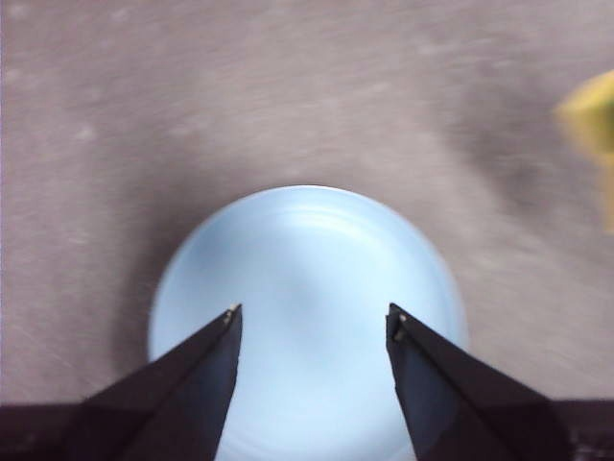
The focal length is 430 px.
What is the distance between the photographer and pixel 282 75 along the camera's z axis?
391 mm

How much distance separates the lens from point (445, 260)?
338 mm

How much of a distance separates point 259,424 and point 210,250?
11.5 cm

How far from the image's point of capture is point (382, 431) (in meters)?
0.27

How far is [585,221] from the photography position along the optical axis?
37.2 cm

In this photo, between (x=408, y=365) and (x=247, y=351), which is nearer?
(x=408, y=365)

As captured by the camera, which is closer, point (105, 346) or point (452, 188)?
point (105, 346)

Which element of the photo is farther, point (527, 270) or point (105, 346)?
point (527, 270)

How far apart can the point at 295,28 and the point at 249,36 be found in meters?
0.04

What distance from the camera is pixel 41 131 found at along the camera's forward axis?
332 mm

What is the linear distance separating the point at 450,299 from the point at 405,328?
0.687 ft

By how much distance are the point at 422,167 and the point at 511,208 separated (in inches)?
3.20

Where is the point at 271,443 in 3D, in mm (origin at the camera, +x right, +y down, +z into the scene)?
(-26, 127, 262)

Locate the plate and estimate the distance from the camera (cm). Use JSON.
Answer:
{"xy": [307, 318], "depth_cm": 29.8}

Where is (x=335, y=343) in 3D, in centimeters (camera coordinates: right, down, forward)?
(1.4, 7.6, 29.4)

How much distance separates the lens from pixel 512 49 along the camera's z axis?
0.45m

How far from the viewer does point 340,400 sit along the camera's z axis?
279mm

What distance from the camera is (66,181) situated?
0.32 m
